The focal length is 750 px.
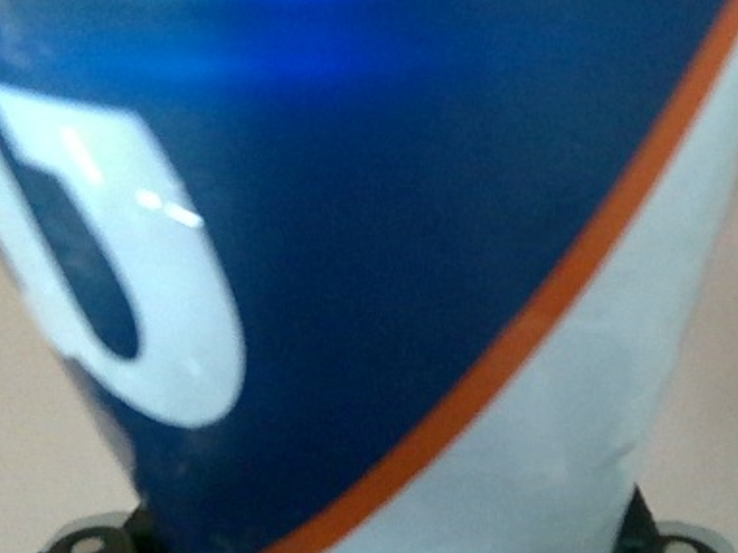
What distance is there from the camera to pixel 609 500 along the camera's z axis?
0.13 metres

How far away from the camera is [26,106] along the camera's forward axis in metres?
0.10

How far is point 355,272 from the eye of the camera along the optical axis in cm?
8.1

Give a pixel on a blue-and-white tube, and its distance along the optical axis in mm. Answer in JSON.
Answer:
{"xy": [411, 226], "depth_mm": 84}

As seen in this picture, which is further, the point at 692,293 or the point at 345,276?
the point at 692,293

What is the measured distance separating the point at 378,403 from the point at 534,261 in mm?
28

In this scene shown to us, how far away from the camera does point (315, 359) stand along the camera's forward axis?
3.13 inches

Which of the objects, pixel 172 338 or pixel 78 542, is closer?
pixel 172 338

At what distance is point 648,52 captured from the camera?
0.10 metres

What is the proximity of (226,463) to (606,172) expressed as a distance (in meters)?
0.06

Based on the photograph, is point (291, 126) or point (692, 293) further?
point (692, 293)

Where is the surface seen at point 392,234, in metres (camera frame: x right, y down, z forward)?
(0.003, -0.005, 0.083)

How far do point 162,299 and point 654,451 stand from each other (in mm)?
176

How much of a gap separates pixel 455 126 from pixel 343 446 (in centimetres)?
3.8

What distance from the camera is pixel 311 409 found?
0.260 feet

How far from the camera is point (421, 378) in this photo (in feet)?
0.26

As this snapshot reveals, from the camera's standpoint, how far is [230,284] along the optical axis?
3.22 inches

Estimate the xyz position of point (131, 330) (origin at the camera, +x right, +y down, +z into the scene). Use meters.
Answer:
(-0.027, 0.006, 0.089)
